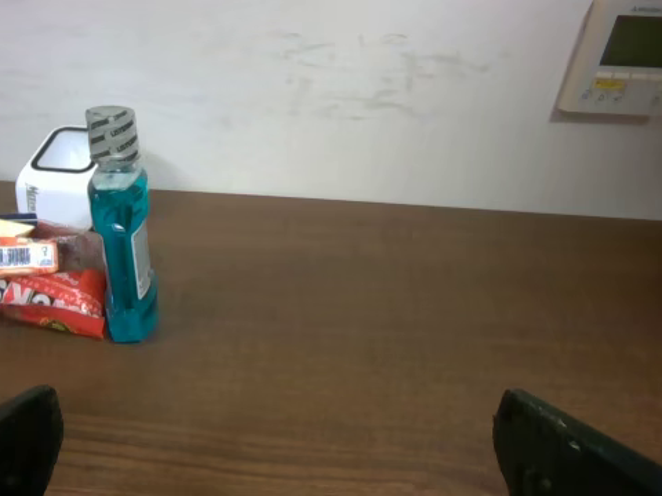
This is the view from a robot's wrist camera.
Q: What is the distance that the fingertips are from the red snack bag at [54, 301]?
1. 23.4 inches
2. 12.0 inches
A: 2
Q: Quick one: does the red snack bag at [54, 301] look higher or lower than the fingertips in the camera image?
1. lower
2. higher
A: 2
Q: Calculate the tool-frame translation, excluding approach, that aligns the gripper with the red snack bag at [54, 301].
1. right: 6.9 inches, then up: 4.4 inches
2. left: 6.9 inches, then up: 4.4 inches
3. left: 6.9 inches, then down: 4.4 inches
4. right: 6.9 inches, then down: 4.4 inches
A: 3
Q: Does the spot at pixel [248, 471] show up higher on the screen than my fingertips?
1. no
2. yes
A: 1
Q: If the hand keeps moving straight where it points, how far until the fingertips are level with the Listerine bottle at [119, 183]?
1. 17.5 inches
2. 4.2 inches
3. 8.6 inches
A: 3
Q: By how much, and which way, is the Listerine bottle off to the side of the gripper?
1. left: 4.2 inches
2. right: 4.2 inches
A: 1
